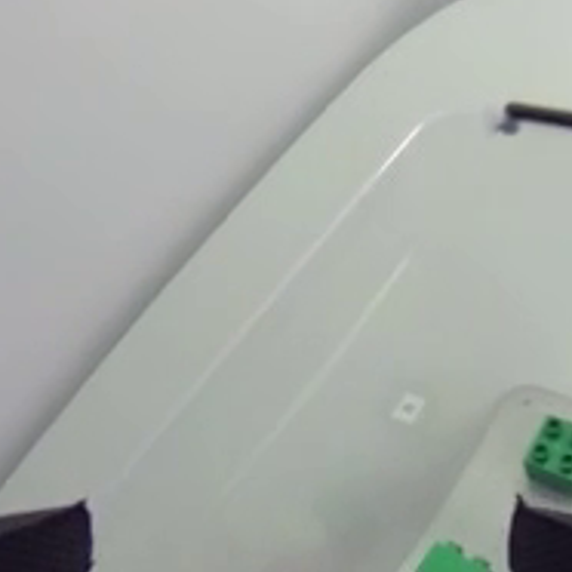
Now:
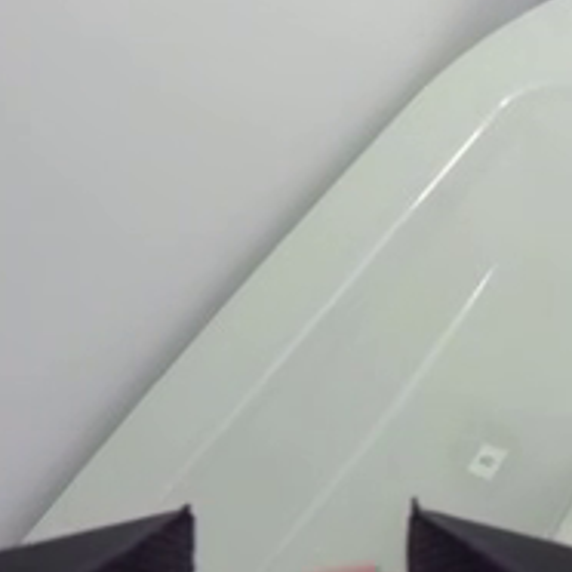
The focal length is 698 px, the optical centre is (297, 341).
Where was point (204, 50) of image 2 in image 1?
[165, 40]
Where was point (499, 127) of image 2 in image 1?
[416, 147]
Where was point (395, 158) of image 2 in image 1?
[335, 136]
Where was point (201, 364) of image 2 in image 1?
[160, 323]
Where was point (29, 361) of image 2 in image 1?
[9, 323]
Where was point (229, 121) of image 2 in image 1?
[185, 104]
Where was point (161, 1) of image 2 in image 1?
out of view
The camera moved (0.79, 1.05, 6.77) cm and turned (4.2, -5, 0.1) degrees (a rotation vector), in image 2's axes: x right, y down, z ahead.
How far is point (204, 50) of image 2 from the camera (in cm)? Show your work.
Same point in image 1: (165, 40)
Lens distortion: too large to triangulate
Estimated depth ~ 50.2 cm
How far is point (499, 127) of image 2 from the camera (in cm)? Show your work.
Same point in image 1: (416, 147)
Lens distortion: too large to triangulate
Estimated depth ~ 22.8 cm
